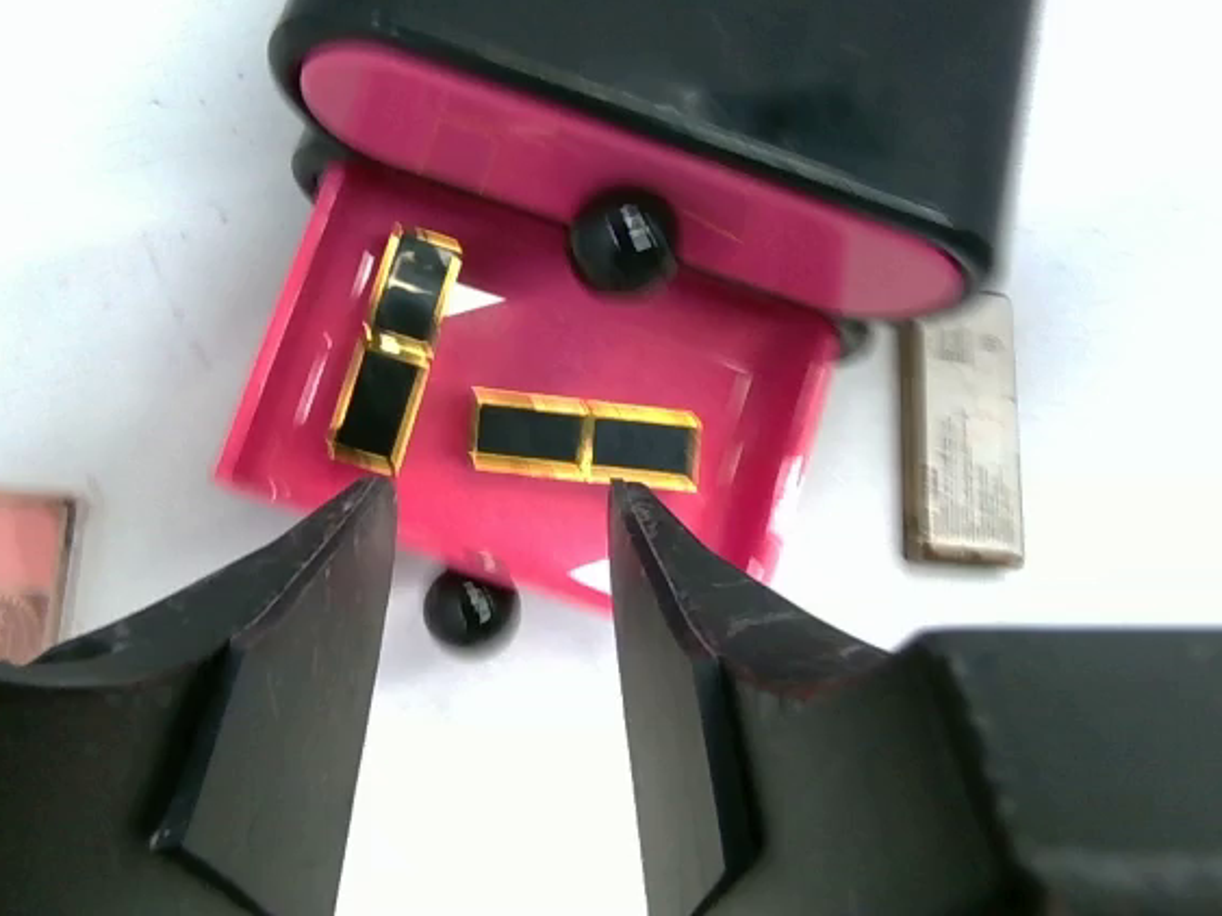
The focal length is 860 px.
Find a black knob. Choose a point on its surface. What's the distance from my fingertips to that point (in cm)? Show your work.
Where the fingertips would meet: pixel (497, 499), depth ≈ 14.9 cm
Black knob: pixel (624, 231), depth ≈ 21.0 cm
Ahead = object depth - fingertip depth = 21.0 - 14.9 = 6.1 cm
Right of the fingertips ≈ 2.9 cm
Down from the fingertips ≈ -5.9 cm
Straight-line distance = √(ahead² + right² + down²) = √(6.1² + 2.9² + (-5.9)²) = 9.0 cm
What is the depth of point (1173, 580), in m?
0.399
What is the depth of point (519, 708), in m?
0.339
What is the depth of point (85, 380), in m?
0.335
